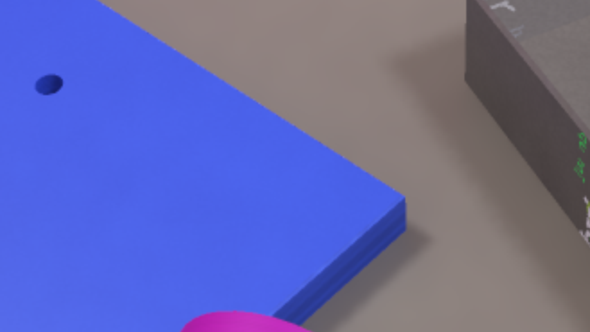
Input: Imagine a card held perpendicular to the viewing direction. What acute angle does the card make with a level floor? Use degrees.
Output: About 42°.
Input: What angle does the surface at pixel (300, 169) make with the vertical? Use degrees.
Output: About 90°.
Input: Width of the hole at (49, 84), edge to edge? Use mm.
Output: About 5 mm.
